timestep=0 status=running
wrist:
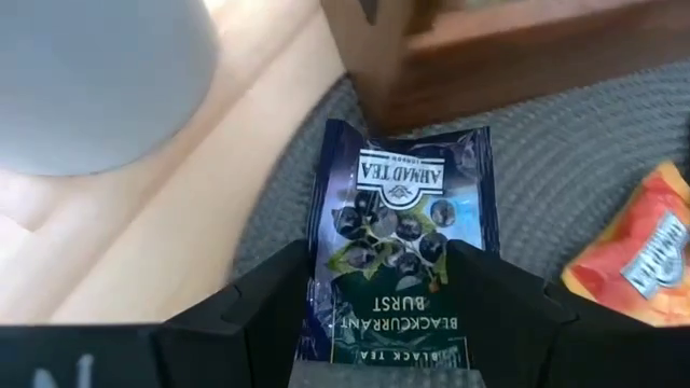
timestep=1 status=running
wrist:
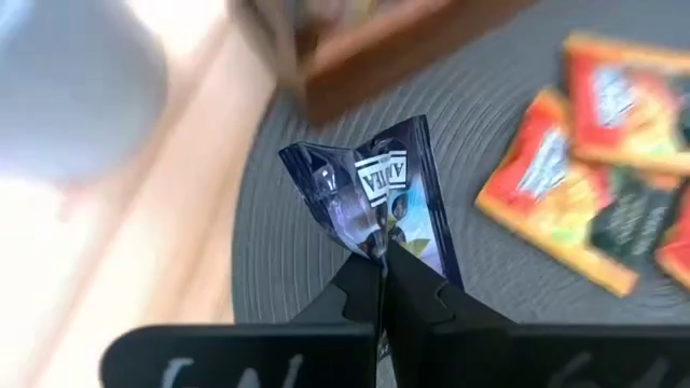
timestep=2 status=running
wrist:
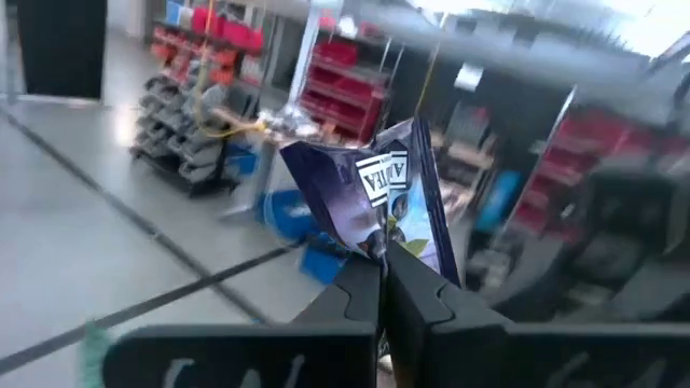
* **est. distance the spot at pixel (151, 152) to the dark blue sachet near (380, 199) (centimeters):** 336.6
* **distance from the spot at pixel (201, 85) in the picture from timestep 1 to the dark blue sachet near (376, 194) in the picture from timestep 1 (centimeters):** 10.4
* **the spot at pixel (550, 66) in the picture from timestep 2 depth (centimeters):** 383.4
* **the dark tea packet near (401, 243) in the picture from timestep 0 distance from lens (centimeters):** 10.9
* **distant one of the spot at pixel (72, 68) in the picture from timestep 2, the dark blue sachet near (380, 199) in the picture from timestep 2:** spot at pixel (72, 68) in the picture from timestep 2
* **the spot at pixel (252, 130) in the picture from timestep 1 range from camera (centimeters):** 15.2
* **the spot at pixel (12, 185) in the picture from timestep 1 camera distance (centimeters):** 14.2
